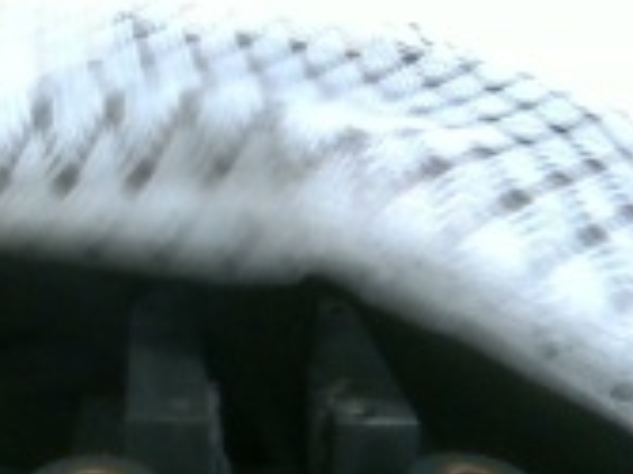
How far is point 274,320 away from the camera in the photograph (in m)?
0.094

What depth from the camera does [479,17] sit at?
295 millimetres

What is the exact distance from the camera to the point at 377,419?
0.074m

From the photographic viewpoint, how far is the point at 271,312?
9.4 cm

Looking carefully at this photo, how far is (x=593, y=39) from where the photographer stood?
1.016 feet
